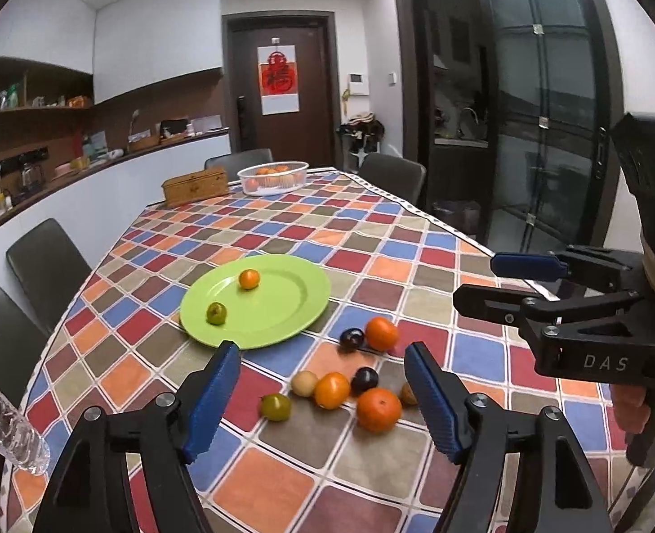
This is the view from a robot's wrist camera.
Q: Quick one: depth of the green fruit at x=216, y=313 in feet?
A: 1.1 feet
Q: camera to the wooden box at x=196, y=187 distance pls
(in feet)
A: 3.0 feet
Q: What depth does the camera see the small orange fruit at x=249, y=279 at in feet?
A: 1.3 feet
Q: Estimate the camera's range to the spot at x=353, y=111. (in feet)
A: 7.3 feet
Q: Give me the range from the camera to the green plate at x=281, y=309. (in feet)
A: 1.2 feet
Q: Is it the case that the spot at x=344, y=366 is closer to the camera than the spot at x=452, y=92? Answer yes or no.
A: yes
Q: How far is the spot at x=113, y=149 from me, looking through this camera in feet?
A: 5.3 feet
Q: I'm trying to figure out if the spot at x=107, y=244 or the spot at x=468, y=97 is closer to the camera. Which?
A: the spot at x=107, y=244
